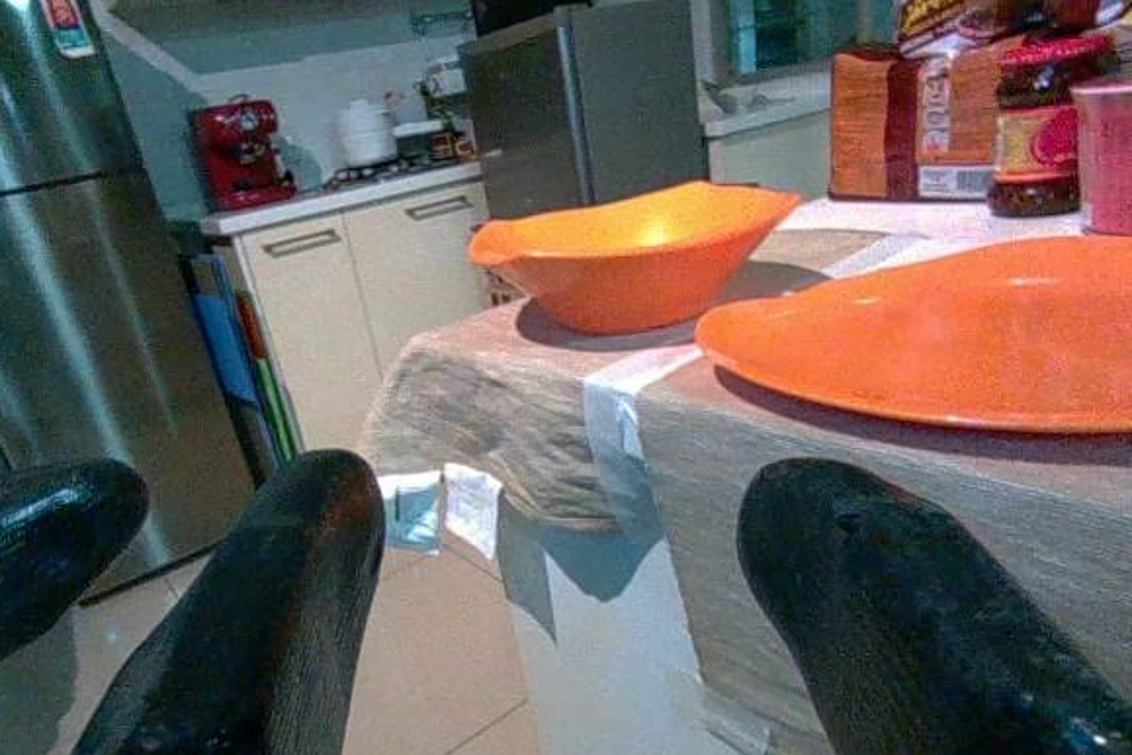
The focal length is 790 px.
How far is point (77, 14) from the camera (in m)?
1.515
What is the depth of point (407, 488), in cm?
54.7
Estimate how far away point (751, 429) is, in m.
0.300
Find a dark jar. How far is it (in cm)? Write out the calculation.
Position in the image: (1039, 126)
Edges: (1047, 213), (1060, 39)
Apparent size = √((1060 − 1047)² + (213 − 39)²) = 174 px
True size ≈ 10.5 cm
Distance from the camera = focal length × true size ÷ apparent size = 790 × 10.5 ÷ 174 = 47.7 cm
